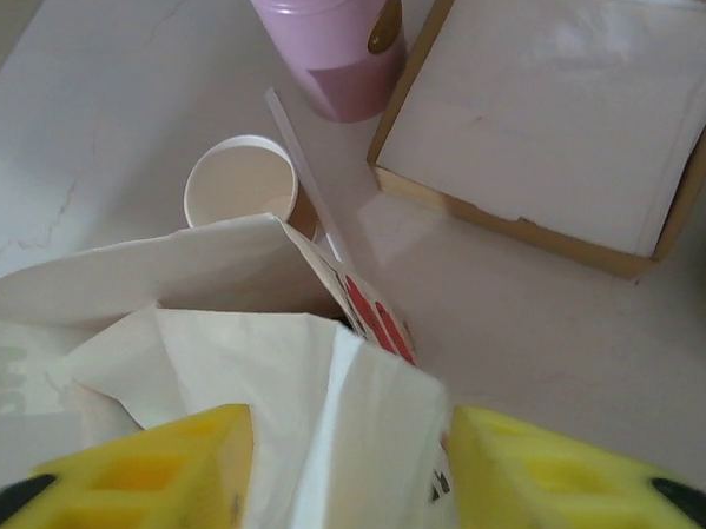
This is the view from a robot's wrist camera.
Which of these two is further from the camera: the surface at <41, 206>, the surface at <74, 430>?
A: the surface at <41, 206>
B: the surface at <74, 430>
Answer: A
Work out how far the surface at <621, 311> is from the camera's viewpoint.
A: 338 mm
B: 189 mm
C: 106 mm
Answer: A
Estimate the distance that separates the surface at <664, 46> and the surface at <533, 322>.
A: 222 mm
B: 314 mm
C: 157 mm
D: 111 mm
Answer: A
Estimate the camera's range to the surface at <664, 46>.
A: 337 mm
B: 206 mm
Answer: A
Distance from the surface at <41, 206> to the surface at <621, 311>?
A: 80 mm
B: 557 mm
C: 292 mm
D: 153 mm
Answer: B
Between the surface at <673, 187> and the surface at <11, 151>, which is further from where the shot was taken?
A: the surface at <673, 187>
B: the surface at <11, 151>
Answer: B
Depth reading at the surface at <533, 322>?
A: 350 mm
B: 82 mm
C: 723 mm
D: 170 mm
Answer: A
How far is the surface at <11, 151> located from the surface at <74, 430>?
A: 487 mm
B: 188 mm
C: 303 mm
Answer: A
